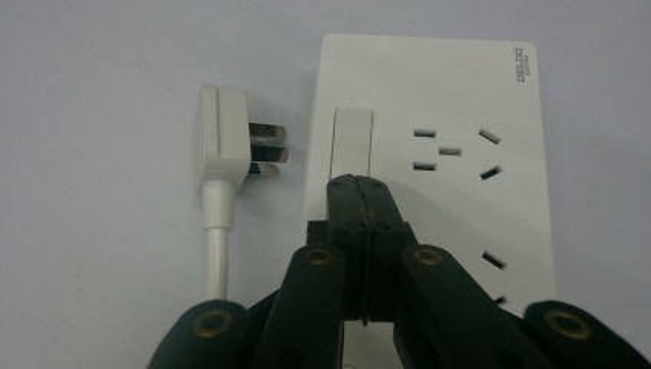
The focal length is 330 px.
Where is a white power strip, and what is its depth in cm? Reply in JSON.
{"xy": [427, 122], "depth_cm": 12.1}
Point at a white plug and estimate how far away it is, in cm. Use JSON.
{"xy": [223, 129], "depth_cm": 11.4}
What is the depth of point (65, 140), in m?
0.155
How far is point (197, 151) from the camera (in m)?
0.126
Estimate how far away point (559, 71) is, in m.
0.149
